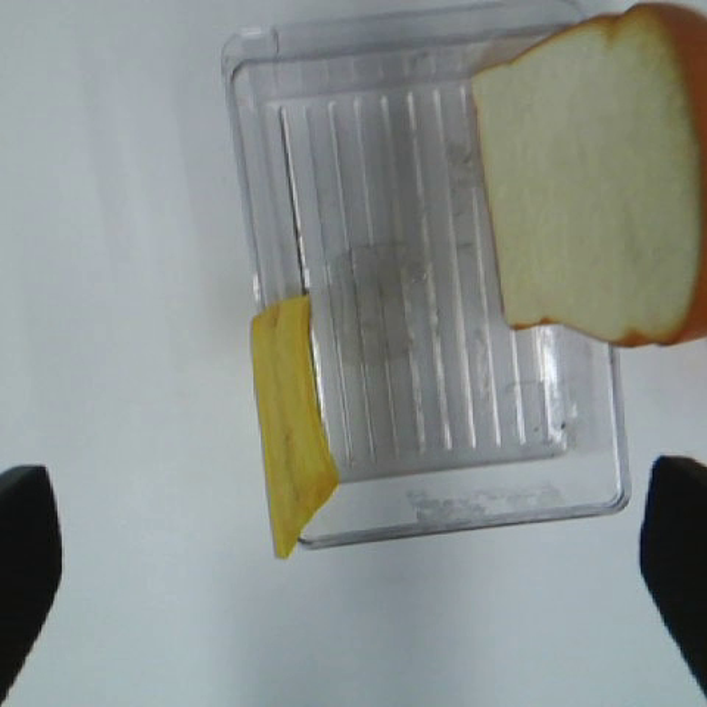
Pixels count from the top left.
| the yellow cheese at 302,477 offset left or right | Left 1.7 cm |
| axial distance tip to the yellow cheese at 302,477 | 14.3 cm |
